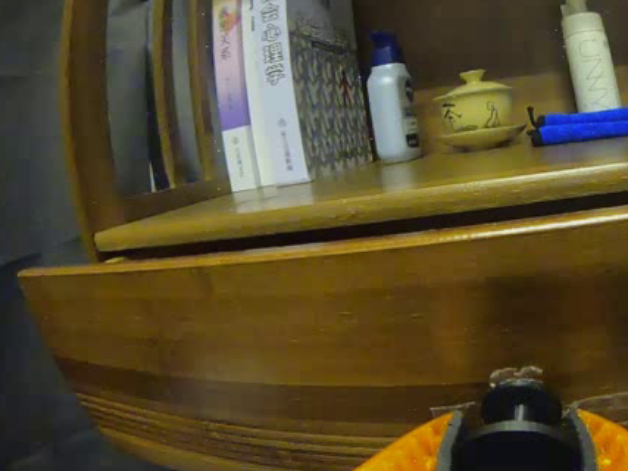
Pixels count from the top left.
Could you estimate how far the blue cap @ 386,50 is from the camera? around 430 millimetres
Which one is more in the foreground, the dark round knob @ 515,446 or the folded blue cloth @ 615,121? the dark round knob
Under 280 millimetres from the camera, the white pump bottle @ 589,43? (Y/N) N
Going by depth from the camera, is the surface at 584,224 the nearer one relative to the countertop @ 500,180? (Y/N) Y
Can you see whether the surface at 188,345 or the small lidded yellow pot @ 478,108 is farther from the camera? the small lidded yellow pot @ 478,108
